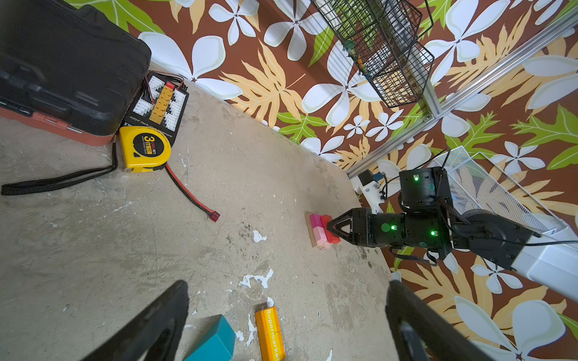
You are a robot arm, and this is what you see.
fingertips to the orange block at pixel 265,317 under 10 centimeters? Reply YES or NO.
NO
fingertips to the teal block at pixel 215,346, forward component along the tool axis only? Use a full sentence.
In the pointing direction, the distance still to close between the jaws and the teal block at pixel 215,346 is 2.2 inches.
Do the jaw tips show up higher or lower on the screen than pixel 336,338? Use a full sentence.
In the image, the jaw tips appear higher than pixel 336,338.
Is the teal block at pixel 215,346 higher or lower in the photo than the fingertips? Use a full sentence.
The teal block at pixel 215,346 is lower in the photo.
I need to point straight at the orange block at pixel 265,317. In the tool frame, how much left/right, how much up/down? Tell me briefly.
Move the gripper 1.1 inches left and 7.8 inches down.
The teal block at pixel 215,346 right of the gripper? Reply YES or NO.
NO
